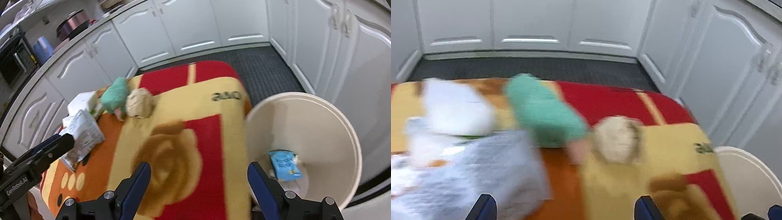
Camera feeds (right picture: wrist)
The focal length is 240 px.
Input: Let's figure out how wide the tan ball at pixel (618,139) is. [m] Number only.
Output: 0.054
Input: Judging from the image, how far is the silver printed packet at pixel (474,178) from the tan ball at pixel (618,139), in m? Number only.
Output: 0.146
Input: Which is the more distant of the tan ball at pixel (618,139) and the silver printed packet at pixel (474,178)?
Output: tan ball
